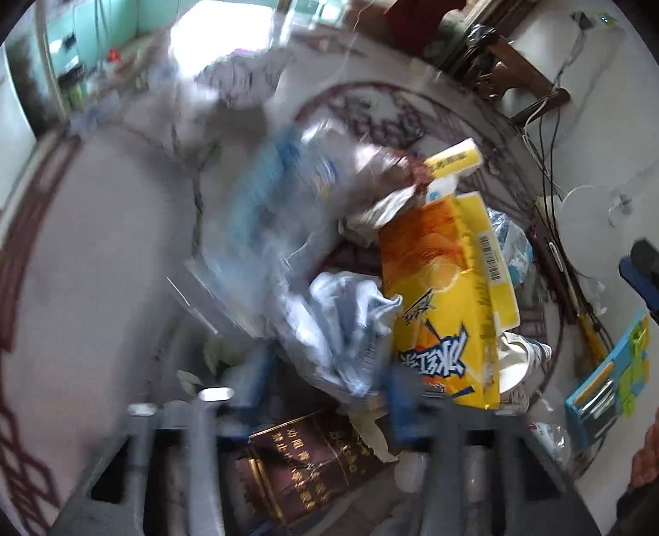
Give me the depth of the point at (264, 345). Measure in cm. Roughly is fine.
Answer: 10 cm
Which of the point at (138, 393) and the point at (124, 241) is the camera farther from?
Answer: the point at (124, 241)
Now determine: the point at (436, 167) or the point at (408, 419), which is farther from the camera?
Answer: the point at (436, 167)
